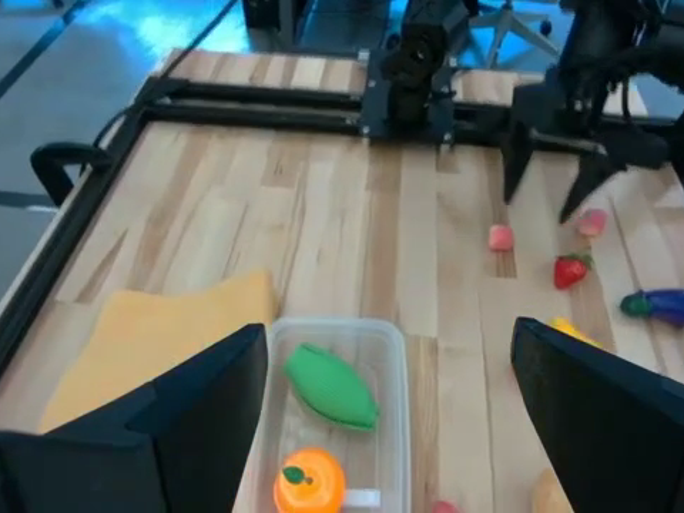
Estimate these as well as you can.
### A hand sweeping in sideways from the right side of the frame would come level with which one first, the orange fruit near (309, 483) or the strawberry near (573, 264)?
the strawberry

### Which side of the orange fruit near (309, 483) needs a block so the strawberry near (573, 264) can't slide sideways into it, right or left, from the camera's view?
right

